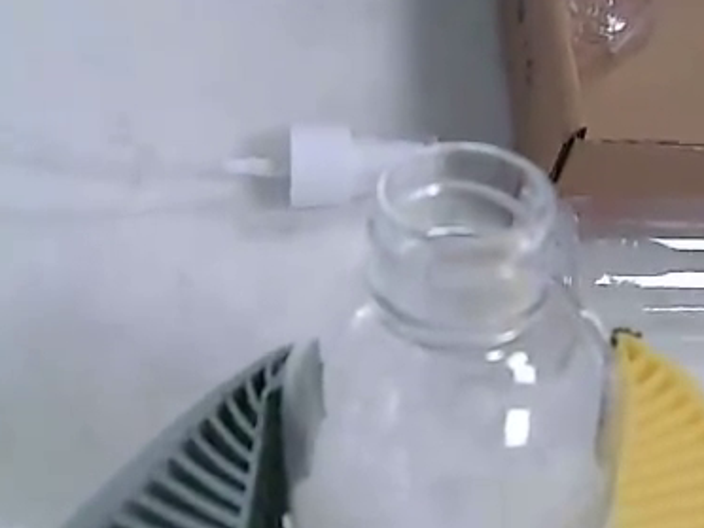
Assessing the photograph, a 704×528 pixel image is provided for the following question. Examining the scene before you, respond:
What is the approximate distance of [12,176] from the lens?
0.247 m

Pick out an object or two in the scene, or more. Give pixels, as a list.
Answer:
- uncapped bottle [455, 485]

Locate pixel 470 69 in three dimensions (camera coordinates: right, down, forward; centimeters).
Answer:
(3.8, -6.3, 27.1)

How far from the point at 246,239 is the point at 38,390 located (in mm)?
65

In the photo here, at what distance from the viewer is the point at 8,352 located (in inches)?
8.83

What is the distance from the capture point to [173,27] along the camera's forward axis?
0.274m

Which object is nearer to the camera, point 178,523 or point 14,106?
point 178,523

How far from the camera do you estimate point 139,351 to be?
22.6 cm

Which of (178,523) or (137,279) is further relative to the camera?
(137,279)

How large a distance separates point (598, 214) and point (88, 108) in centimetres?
15.2

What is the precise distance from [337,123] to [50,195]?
8.5 cm

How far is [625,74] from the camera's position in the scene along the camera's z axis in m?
0.268

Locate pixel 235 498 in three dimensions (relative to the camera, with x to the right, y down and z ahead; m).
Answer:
(-0.013, 0.026, 0.100)

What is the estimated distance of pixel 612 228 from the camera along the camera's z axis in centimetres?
23.3

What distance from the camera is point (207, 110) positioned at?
0.260 metres

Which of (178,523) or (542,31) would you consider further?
(542,31)

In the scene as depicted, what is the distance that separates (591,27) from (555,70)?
70 mm

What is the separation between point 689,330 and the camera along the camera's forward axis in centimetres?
23.4
